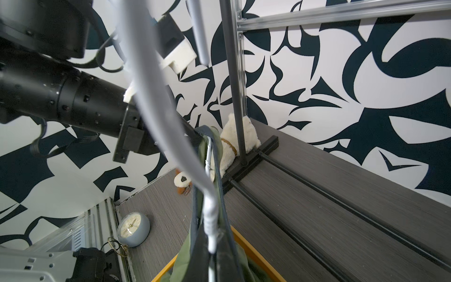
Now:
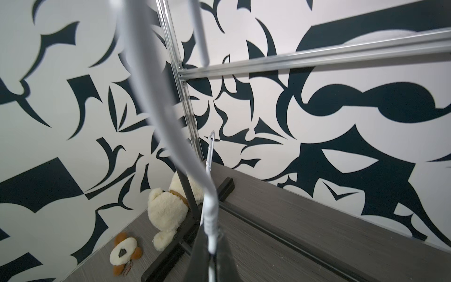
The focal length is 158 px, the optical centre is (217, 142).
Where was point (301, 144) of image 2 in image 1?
[365, 108]
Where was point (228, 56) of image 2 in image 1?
[300, 3]
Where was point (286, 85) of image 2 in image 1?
[366, 39]
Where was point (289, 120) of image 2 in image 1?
[357, 81]
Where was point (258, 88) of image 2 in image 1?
[328, 42]
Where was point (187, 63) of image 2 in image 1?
[247, 11]
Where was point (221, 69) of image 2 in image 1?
[287, 19]
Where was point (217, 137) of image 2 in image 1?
[266, 96]
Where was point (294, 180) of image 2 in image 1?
[345, 146]
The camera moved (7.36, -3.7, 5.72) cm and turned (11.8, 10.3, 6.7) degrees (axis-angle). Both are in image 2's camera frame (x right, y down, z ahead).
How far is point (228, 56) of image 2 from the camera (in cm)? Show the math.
Same point in image 1: (300, 3)
Lens distortion: small, but non-square pixels can throw off triangulation
Estimated depth ≈ 50.7 cm
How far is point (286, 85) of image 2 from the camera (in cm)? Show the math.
Same point in image 1: (366, 39)
Lens distortion: small, but non-square pixels can throw off triangulation
Estimated depth ≈ 43.9 cm
